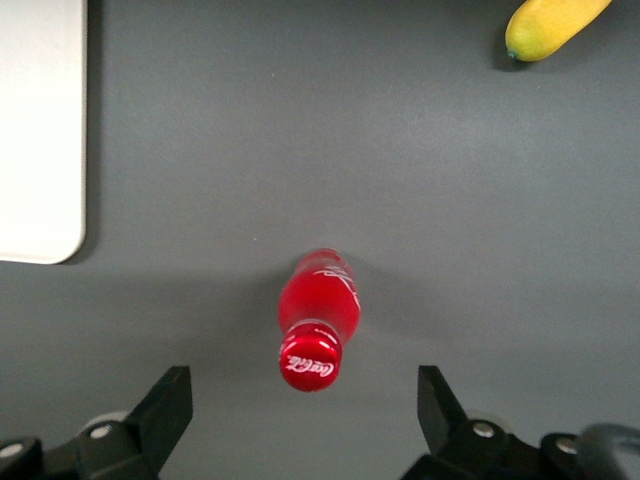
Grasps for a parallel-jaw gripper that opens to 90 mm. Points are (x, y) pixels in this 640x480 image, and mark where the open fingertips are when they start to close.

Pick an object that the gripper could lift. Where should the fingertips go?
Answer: [[263, 335], [359, 342]]

